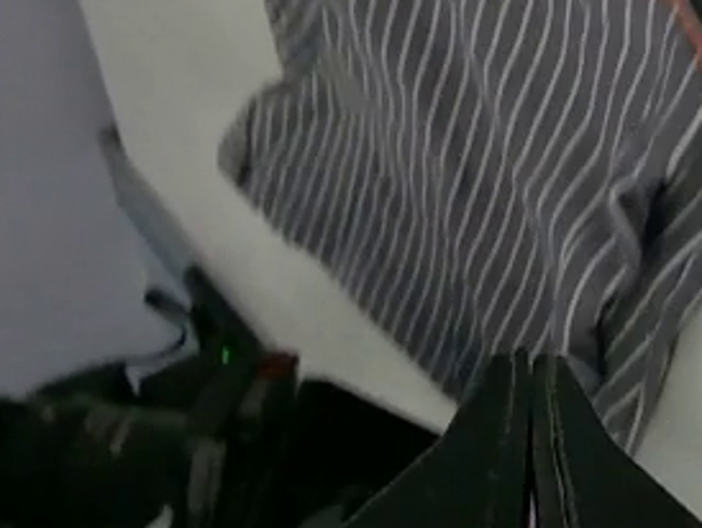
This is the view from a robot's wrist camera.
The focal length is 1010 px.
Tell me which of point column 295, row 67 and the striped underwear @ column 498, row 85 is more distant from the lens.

Point column 295, row 67.

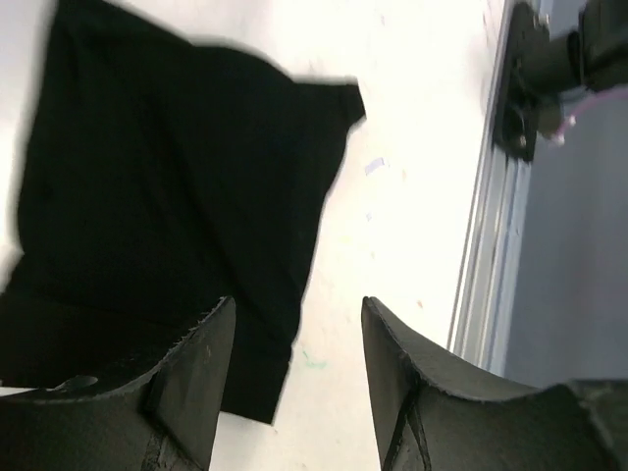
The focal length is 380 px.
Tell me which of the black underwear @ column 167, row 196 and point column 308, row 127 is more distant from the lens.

Point column 308, row 127.

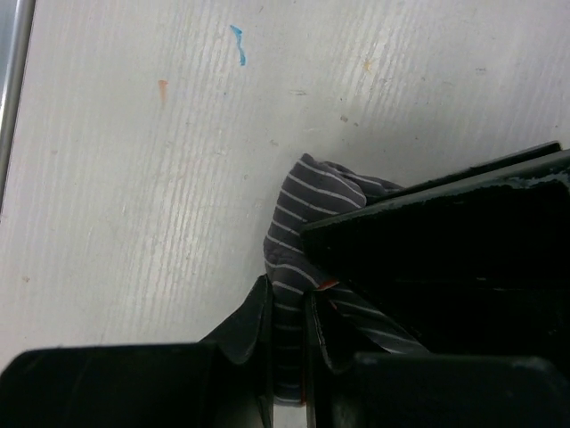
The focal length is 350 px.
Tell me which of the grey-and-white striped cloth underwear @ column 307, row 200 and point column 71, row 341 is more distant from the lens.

Point column 71, row 341.

